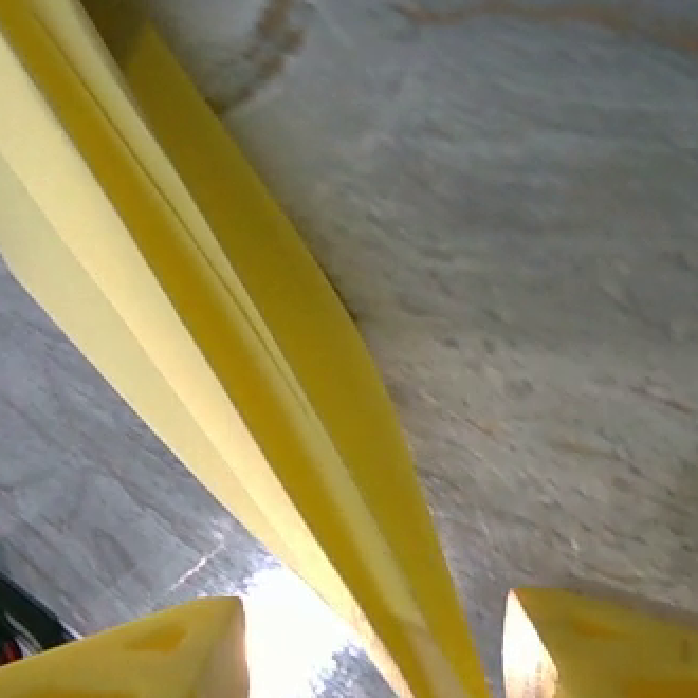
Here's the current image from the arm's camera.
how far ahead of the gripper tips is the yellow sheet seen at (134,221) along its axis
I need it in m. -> 0.019 m
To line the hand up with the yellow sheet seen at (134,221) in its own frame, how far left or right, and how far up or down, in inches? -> 1.1 in to the left; 1.7 in up
